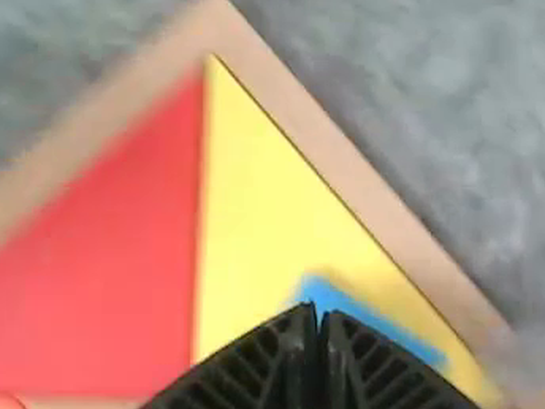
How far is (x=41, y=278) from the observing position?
0.505ft

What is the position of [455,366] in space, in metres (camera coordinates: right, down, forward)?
(0.040, 0.036, 0.156)

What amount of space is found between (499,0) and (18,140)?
11.3 cm

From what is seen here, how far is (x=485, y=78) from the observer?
16.4cm

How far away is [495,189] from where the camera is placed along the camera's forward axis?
0.164 m

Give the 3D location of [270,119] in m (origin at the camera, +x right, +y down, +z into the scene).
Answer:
(0.000, -0.018, 0.156)

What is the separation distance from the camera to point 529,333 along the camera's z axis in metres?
0.164

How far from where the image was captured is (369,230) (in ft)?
0.511

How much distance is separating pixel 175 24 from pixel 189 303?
2.34 inches

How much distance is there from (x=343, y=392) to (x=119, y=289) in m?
0.060

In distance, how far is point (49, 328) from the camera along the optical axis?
6.04 inches

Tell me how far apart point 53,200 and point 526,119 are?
10.7cm

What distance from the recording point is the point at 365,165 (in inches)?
6.14

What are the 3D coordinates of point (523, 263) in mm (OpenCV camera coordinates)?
(59, 14, 164)

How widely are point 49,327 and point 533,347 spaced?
106 millimetres

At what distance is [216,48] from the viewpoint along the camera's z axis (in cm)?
15.6

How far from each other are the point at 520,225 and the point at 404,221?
3.0cm

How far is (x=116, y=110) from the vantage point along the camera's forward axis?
0.156 metres
